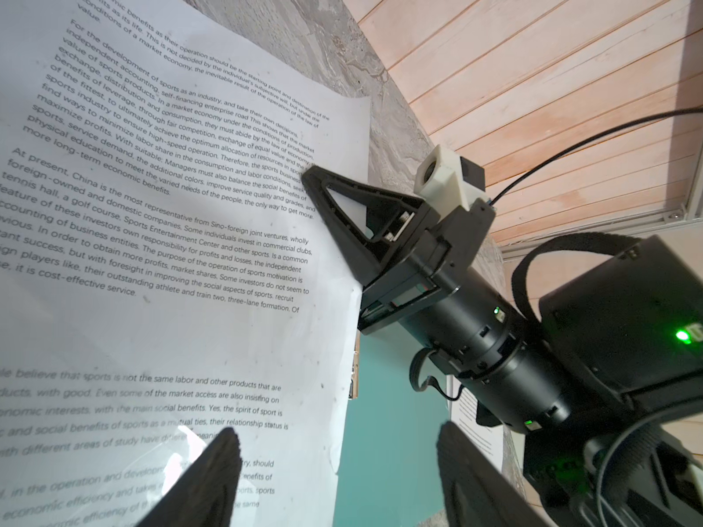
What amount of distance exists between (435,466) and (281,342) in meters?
0.29

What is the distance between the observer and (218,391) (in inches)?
5.70

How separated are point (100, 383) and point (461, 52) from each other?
21.64 inches

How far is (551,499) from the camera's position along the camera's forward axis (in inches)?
6.41

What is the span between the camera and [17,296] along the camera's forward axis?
110mm

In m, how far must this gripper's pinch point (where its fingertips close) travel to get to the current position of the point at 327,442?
0.08

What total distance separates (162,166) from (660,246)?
24.8cm

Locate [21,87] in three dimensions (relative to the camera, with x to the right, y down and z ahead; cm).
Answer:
(-14.3, -7.1, 12.3)

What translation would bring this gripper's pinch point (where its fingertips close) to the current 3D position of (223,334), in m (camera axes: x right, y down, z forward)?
(-0.062, -0.019, 0.058)

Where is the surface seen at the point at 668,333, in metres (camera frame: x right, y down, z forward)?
(0.128, 0.027, 0.125)

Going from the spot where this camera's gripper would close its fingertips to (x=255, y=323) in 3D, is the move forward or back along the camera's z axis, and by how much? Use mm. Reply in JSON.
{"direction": "forward", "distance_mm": 64}

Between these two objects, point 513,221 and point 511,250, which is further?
point 511,250

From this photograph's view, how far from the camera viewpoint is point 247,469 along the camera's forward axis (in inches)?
5.56

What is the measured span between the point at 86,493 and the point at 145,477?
21 mm

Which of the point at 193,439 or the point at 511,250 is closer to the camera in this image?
the point at 193,439

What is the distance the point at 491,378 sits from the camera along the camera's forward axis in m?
0.17

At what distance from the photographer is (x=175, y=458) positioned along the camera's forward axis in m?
0.14

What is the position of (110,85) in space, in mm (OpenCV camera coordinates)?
(-125, -87, 150)

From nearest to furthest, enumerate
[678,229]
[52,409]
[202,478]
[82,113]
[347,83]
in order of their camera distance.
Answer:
[202,478]
[52,409]
[82,113]
[347,83]
[678,229]

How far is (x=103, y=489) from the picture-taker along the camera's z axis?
11.8cm

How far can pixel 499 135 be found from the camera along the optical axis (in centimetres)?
57.5

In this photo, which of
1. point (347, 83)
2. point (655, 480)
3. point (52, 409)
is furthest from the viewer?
point (347, 83)

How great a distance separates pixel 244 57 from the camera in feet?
0.70

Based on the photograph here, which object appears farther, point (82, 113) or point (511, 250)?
point (511, 250)

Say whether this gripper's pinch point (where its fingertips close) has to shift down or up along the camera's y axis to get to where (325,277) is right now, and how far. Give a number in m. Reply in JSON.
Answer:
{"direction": "up", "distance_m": 0.045}

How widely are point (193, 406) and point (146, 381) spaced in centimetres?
2.5

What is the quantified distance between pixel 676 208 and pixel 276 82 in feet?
2.98
